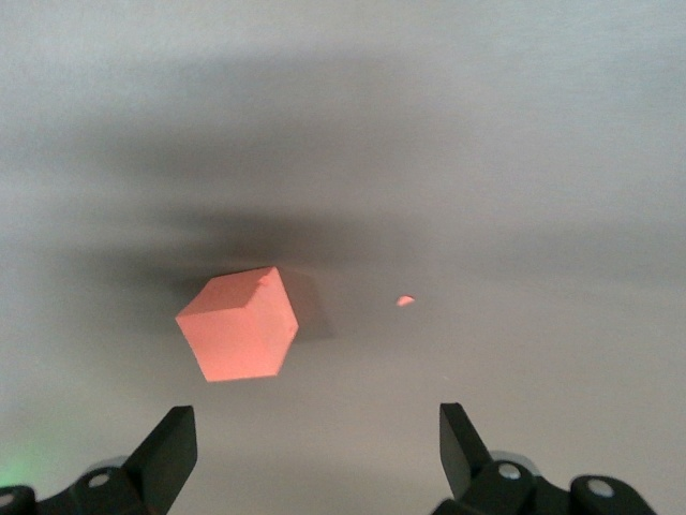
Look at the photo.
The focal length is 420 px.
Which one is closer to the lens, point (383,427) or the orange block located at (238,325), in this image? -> the orange block located at (238,325)
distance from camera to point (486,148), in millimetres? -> 272 millimetres
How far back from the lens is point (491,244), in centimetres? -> 30.0 centimetres
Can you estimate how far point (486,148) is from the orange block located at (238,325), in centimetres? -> 20.0 centimetres
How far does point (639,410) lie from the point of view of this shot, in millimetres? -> 343 millimetres
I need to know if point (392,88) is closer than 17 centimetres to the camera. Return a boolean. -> false
